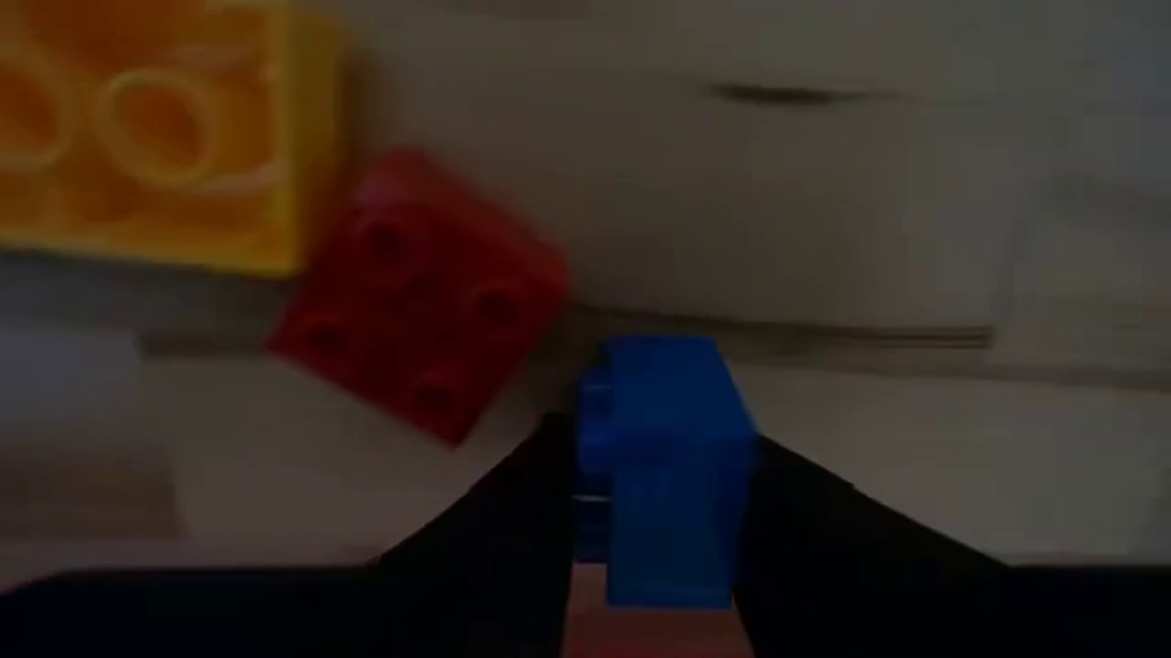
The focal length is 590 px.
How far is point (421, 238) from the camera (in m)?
0.076
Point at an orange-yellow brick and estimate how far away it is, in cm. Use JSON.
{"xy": [149, 136], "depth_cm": 7.1}
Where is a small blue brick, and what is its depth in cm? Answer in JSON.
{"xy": [668, 395], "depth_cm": 8.6}
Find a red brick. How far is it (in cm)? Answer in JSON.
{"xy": [419, 291], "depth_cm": 8.0}
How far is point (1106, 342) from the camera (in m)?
0.114
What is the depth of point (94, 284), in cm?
9.8
